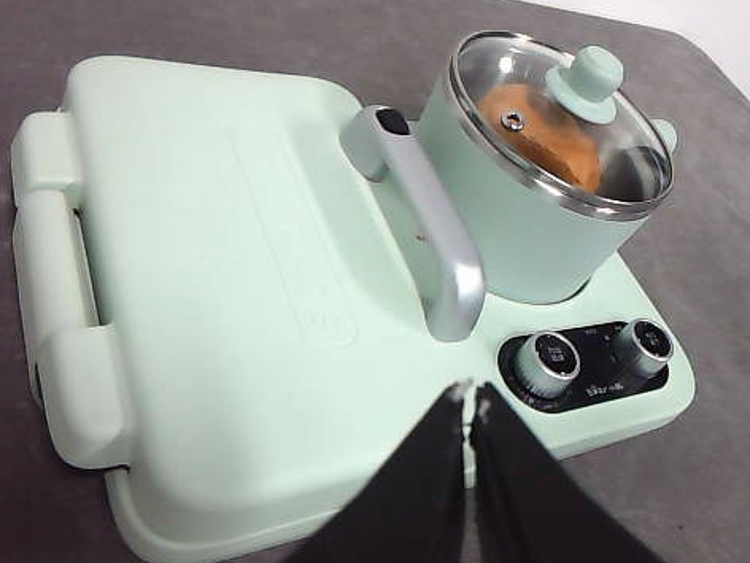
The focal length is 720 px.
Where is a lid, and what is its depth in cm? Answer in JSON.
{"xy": [547, 110], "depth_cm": 43.3}
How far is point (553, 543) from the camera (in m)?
0.075
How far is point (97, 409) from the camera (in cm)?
26.4
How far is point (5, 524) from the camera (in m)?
0.295
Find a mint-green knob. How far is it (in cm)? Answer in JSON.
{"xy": [582, 86], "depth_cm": 42.2}
